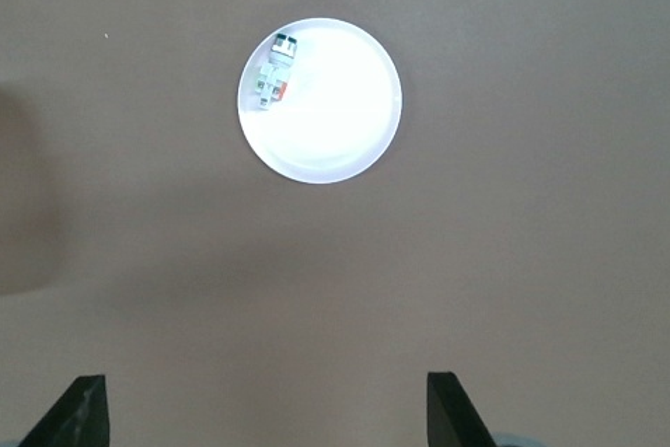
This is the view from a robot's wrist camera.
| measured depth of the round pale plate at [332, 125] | 0.626 meters |
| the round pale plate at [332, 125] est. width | 0.185 meters |
